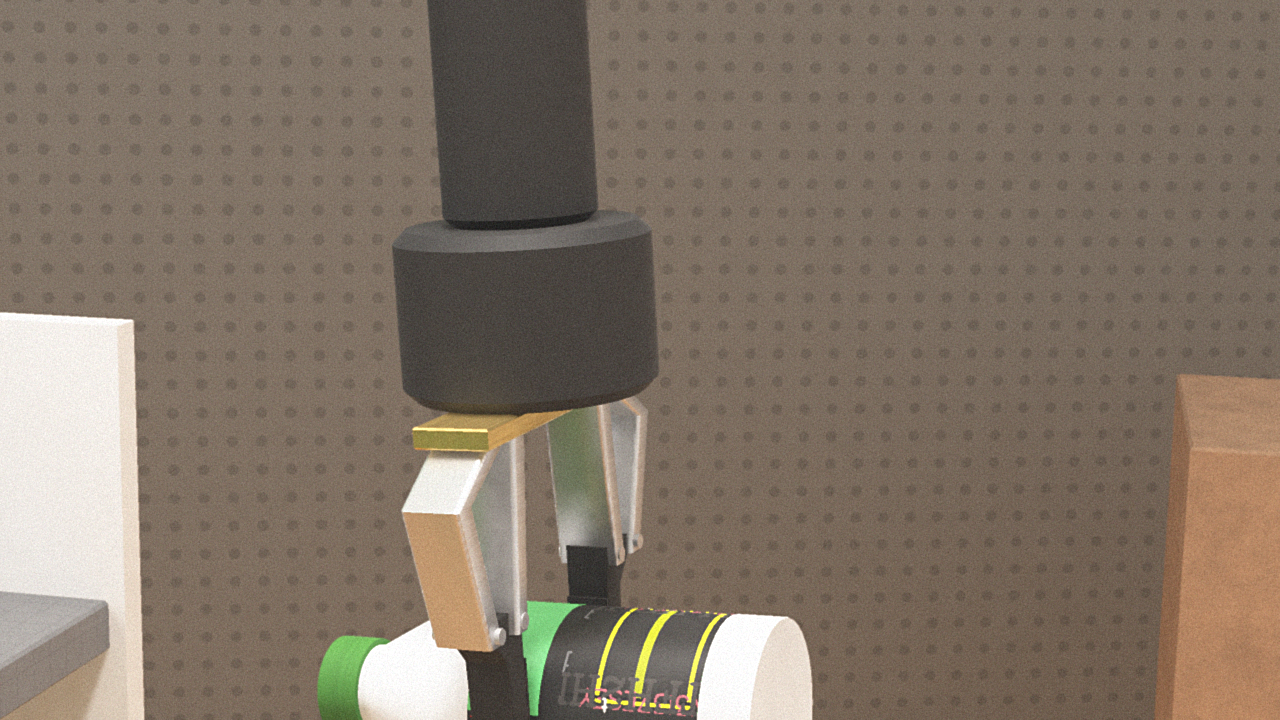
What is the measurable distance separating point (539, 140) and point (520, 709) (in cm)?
15.8

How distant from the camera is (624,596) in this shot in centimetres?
322.6

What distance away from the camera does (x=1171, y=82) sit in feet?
10.436

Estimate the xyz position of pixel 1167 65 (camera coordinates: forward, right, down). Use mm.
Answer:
(3175, 817, -456)

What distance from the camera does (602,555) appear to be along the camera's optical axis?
0.629m

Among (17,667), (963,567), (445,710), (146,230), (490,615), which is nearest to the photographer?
(490,615)

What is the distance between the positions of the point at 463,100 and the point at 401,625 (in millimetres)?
2695

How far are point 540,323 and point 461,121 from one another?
0.199 ft

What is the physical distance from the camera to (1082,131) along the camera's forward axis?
3.178m

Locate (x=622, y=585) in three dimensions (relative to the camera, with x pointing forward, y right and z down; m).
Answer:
(3.223, -0.028, 0.355)

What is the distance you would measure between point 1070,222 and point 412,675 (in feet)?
8.931

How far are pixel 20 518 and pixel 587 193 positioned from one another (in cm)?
70.0

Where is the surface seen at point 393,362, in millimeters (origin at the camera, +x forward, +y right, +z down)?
(3117, -375, 4)

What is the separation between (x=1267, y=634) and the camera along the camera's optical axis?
2.477 metres

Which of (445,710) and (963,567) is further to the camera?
(963,567)

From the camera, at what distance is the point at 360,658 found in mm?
622

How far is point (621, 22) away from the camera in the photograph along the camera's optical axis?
3.065 m

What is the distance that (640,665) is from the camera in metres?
0.574

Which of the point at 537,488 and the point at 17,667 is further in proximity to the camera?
the point at 537,488

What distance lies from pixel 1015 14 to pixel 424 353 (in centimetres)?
269.5

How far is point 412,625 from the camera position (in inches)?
125.77

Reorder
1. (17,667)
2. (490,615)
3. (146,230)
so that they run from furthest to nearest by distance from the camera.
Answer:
(146,230), (17,667), (490,615)
